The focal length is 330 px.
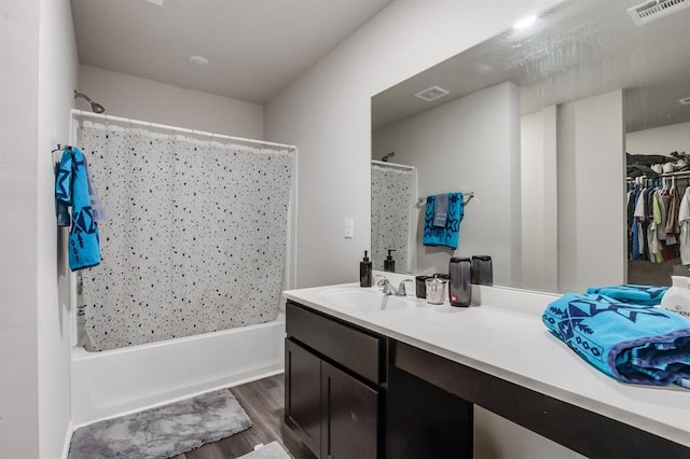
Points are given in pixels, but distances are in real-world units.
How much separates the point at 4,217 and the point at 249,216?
174cm

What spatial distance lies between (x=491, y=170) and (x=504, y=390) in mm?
977

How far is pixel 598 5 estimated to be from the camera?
3.77 feet

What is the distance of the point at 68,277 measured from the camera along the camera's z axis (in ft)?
6.46

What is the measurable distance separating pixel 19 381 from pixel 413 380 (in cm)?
122

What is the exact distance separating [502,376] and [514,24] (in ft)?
4.48

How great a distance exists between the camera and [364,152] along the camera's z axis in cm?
215

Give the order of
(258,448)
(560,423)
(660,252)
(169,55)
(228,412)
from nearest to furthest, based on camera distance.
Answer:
(560,423) < (660,252) < (258,448) < (228,412) < (169,55)

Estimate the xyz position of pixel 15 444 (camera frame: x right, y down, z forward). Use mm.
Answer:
(-935, 611, 940)

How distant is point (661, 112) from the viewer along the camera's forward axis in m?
1.05

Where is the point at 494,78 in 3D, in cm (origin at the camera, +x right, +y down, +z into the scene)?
(67, -68, 148)

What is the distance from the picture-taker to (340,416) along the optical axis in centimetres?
134

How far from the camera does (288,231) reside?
2.88 metres

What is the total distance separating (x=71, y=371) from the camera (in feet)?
6.45

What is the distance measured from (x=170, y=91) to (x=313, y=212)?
1.81m

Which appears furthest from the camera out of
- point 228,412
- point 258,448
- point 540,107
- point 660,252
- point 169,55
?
point 169,55

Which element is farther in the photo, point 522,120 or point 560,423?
point 522,120

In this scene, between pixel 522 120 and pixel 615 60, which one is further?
pixel 522 120

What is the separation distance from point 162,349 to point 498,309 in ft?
6.97

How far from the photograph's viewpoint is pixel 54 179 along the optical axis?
4.64ft

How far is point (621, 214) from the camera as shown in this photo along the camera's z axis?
1118 mm

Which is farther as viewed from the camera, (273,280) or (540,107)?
(273,280)

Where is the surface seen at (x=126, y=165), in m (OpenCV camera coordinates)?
(-1.43, -0.42, 2.17)
